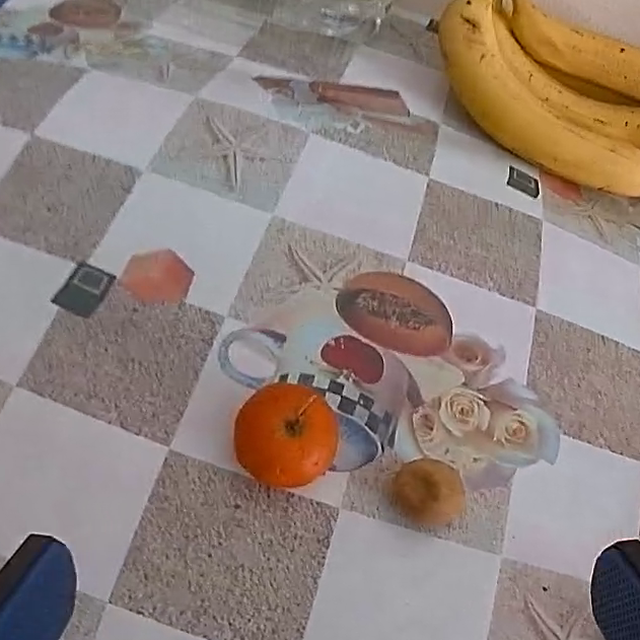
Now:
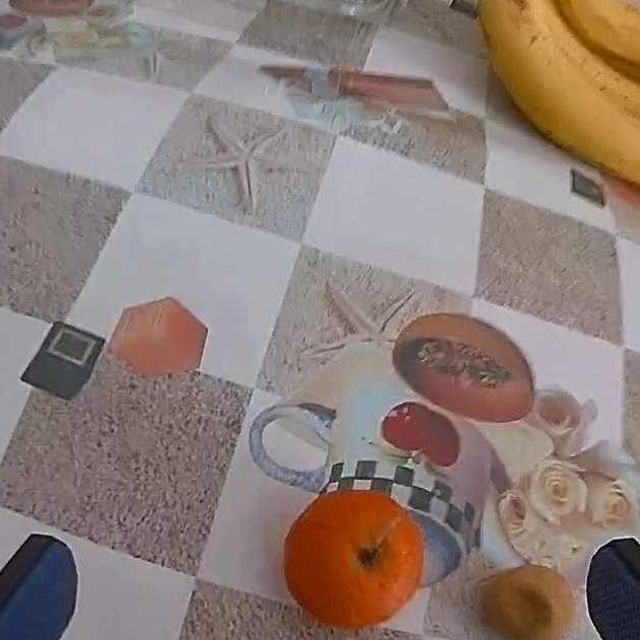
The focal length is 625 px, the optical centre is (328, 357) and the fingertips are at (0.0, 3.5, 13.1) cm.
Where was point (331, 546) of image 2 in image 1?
[265, 418]
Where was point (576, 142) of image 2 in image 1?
[517, 144]
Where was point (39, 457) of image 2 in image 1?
[60, 357]
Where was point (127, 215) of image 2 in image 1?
[139, 188]
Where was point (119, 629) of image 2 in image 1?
[106, 482]
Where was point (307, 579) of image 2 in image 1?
[248, 446]
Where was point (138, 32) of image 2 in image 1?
[155, 45]
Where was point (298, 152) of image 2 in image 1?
[277, 145]
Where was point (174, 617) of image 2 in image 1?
[149, 475]
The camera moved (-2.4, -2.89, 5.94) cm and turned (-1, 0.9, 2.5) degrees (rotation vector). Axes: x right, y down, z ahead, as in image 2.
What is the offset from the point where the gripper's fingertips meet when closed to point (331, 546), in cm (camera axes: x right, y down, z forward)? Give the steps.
Same point in image 1: (265, 418)
Lens distortion: small
Corrected for the turn = (265, 418) rotated by (1, -0.9, -2.5) degrees = (258, 410)
Shift in y = 410 − 546 = -136 px
Pixels from centre = 410 − 357 = 53 px
Depth = (focal length × move down − pixels from centre × move ahead) / shift = (625 × (-2.89) − 53 × 5.94) / (-136) = (-1806.25 − 314.82) / (-136) = -2121.07 / (-136) = 15.6 cm
Right of the camera ≈ 0.1 cm
Down from the camera ≈ 4.9 cm
From the fingertips = (right, down, depth) − fingertips = (0.1, 4.9, 15.6) − (0.0, 3.5, 13.1) = (0.1, 1.4, 2.5) cm
Between the fingers? no
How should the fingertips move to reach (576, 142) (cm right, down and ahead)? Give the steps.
Same point in image 1: (517, 144)
Lens distortion: too large to triangulate
Depth by eye ≈ 28.0 cm
Right of the camera ≈ 12.3 cm
Down from the camera ≈ -10.7 cm
From the fingertips = (right, down, depth) − fingertips = (12.3, -10.7, 28.0) − (0.0, 3.5, 13.1) = (12.3, -14.2, 14.9) cm
Between the fingers? no
